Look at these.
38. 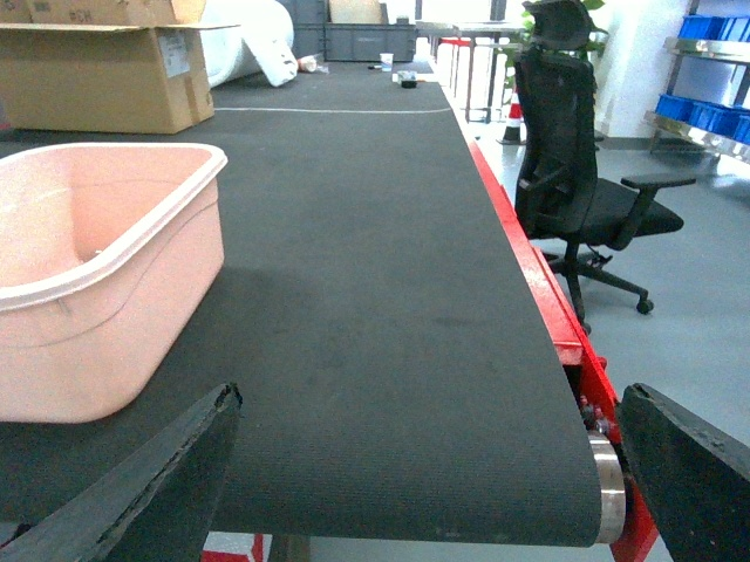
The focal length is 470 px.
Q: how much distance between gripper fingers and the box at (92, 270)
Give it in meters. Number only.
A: 0.274
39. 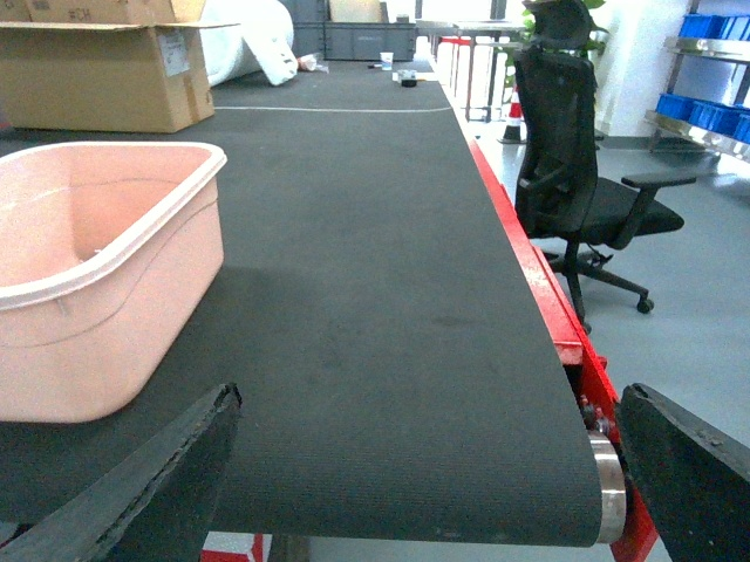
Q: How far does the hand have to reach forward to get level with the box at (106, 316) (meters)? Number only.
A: 0.197
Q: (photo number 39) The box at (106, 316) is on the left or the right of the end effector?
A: left
